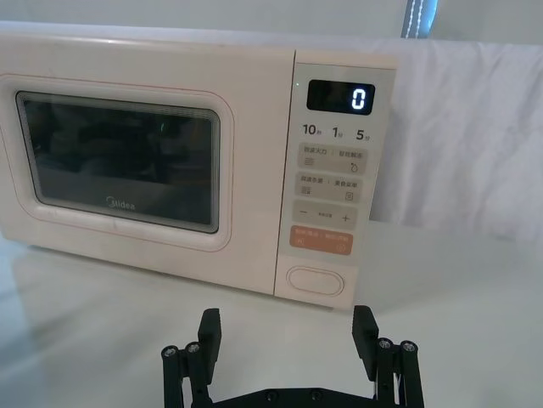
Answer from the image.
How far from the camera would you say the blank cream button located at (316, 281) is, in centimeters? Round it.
Estimated at 34 cm.
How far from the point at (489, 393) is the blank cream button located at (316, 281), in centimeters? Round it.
They're about 17 cm apart.
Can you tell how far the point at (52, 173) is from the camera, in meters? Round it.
The camera is 0.37 m from the point at (52, 173).
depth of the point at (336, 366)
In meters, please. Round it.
The point at (336, 366) sits about 0.30 m away.
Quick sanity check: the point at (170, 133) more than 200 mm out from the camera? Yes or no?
yes
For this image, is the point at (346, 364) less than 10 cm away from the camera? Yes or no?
no
